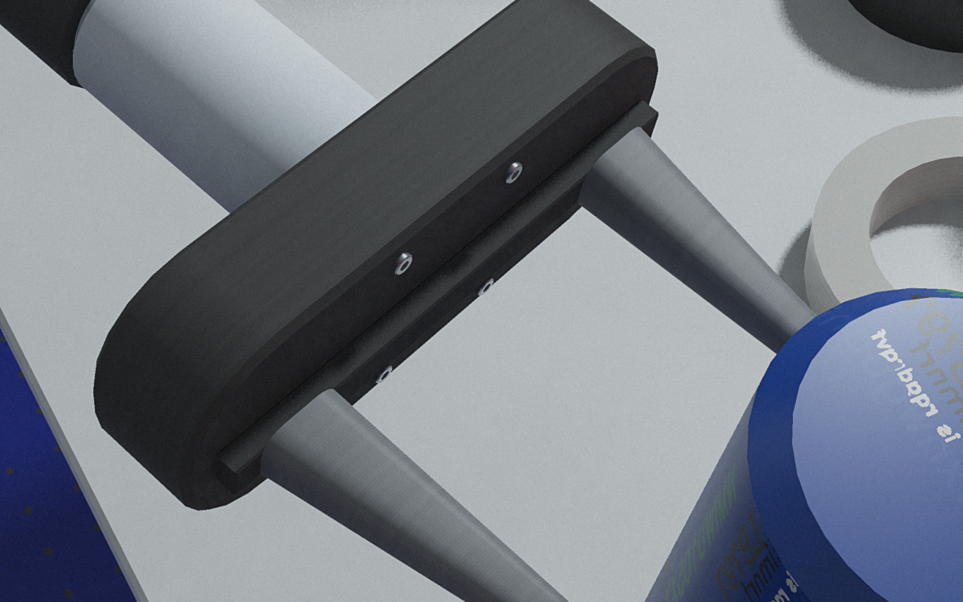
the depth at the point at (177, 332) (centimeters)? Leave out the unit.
33.1

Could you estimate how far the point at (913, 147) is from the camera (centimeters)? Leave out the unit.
61.7

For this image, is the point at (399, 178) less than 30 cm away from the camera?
No

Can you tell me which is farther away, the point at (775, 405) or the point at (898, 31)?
point at (898, 31)

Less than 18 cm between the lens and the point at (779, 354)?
No

